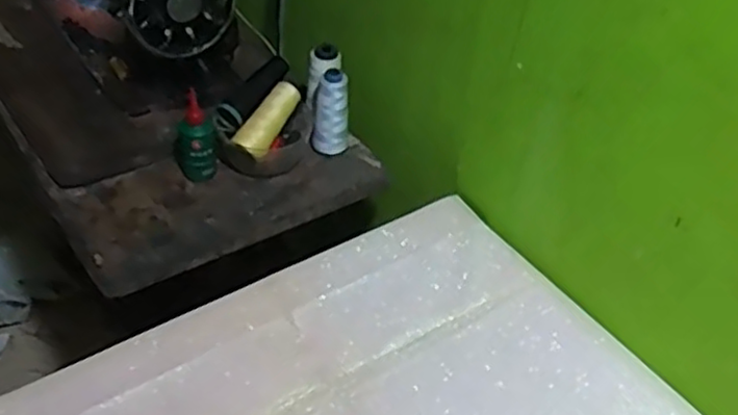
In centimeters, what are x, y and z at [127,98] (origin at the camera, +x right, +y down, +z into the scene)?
(-32.1, -14.3, 99.4)

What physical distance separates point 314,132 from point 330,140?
0.078 ft

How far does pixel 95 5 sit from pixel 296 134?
42.6 centimetres

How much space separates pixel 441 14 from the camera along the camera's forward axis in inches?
34.03

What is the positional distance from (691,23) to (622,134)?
123mm

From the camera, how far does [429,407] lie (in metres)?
0.697

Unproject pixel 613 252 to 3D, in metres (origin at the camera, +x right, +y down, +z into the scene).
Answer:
(0.253, 0.047, 0.758)

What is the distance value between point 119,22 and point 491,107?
1.846 feet

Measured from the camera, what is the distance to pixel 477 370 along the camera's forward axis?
0.734 m

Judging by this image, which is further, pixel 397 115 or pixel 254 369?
pixel 397 115

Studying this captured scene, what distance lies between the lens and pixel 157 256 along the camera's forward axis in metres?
0.815

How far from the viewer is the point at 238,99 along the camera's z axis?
91.0 centimetres

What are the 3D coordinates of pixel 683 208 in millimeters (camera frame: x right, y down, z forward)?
(280, 2, 655)

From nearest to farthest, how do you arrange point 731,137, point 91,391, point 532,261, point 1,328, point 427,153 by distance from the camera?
1. point 731,137
2. point 91,391
3. point 532,261
4. point 427,153
5. point 1,328

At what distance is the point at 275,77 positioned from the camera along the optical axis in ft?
3.073

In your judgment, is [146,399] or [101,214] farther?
[101,214]

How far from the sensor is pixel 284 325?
75.5 centimetres

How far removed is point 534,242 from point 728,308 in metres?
0.236

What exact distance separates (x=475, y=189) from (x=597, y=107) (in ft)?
0.762

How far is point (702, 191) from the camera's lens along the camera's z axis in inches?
25.01

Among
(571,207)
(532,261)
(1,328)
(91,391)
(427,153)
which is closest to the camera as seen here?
(91,391)

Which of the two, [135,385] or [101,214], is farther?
[101,214]

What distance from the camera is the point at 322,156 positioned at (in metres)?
0.947
